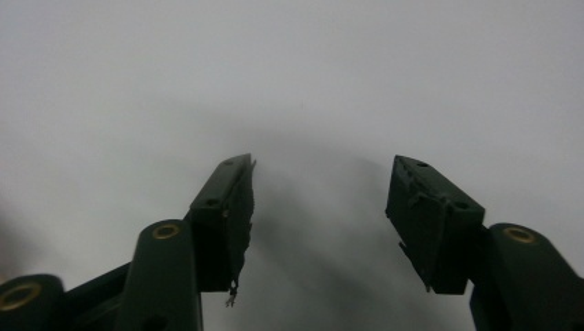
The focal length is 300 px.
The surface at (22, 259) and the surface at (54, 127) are 5 centimetres apart.
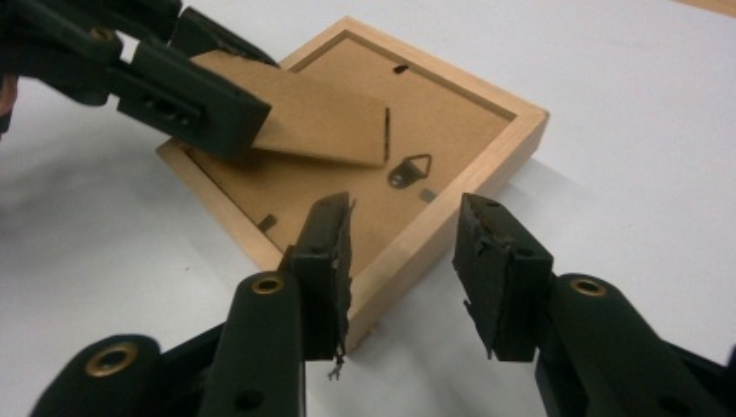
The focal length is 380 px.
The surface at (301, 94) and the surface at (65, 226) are 13 centimetres apart.
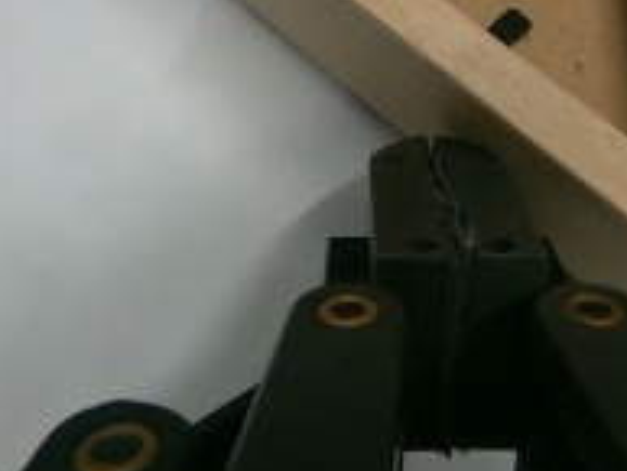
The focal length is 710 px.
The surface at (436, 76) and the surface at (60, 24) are 7 centimetres apart.
